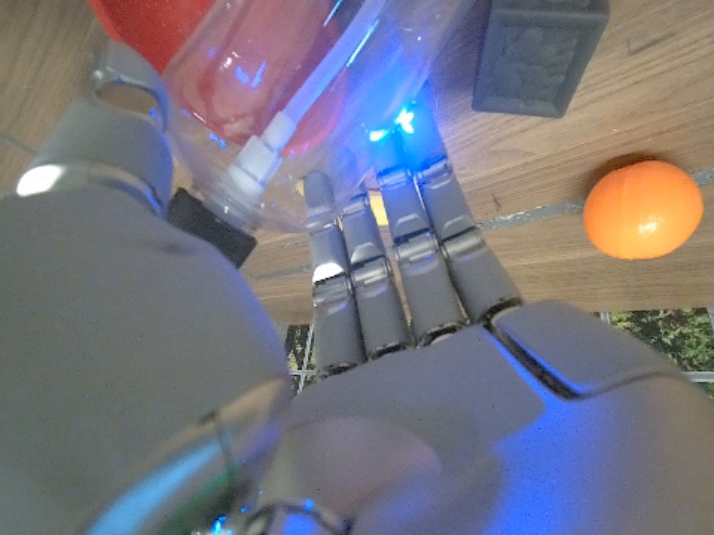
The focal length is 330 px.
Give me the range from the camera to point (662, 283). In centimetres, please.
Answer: 39.3 centimetres
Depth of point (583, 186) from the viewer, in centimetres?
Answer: 30.1 centimetres
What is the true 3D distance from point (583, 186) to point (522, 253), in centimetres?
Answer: 12.4 centimetres
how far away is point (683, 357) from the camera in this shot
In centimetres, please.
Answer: 40.9 centimetres
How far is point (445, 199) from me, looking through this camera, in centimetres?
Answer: 12.0 centimetres
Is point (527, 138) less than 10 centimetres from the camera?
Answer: nope
